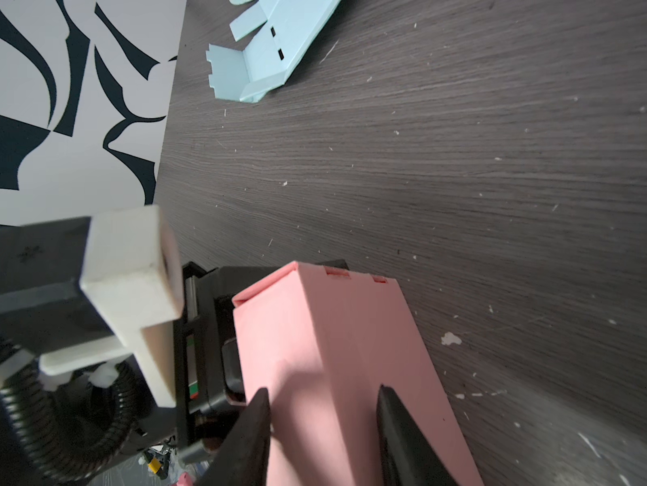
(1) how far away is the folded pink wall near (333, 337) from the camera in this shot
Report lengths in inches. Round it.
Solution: The camera is 4 in from the folded pink wall near (333, 337).
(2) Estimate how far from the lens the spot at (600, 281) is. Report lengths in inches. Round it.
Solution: 5 in.
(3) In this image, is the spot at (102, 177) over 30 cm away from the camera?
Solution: Yes
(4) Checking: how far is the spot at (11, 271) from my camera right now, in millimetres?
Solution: It's roughly 74 mm from the lens.
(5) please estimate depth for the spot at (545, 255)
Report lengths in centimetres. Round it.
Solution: 13 cm.
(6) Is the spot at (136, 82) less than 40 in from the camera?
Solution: Yes
